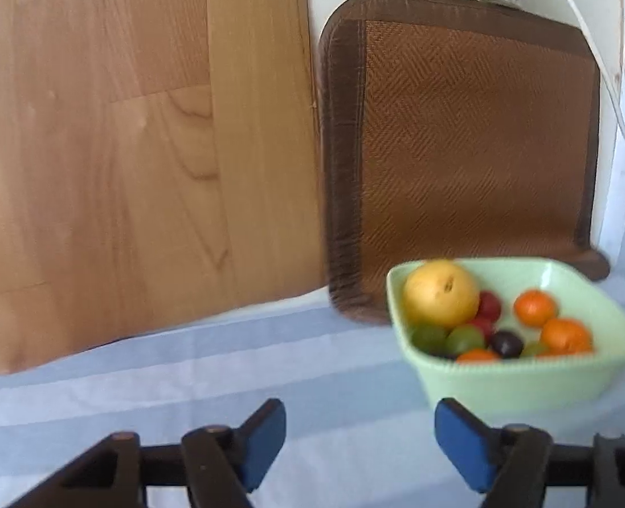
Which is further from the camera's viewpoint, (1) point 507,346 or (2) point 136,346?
(2) point 136,346

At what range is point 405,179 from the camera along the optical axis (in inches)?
16.11

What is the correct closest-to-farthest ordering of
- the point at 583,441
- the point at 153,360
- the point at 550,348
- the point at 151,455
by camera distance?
the point at 151,455 → the point at 583,441 → the point at 550,348 → the point at 153,360

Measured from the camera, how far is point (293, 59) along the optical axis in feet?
1.158

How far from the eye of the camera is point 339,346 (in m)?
0.351

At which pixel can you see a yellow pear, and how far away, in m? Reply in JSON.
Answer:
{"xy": [441, 295], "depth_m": 0.316}

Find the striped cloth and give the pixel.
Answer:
(129, 430)

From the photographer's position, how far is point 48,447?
9.66 inches

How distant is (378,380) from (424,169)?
0.219 meters

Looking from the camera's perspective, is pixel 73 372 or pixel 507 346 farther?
pixel 73 372

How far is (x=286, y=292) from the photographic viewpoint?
0.438 meters

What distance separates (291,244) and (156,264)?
133 mm

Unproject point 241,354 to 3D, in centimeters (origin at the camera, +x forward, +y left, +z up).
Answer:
(35.5, 6.2, -8.4)

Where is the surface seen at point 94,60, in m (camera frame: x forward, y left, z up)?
(0.307, 0.192, 0.171)

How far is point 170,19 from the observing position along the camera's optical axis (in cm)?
31.2

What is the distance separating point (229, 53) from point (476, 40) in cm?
23.2

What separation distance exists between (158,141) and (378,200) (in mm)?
214

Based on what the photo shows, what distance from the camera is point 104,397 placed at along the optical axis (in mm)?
304

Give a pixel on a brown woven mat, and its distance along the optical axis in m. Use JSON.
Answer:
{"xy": [469, 145], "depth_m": 0.415}

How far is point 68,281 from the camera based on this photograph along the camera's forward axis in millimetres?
363

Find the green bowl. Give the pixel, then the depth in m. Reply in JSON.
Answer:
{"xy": [512, 373], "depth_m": 0.214}
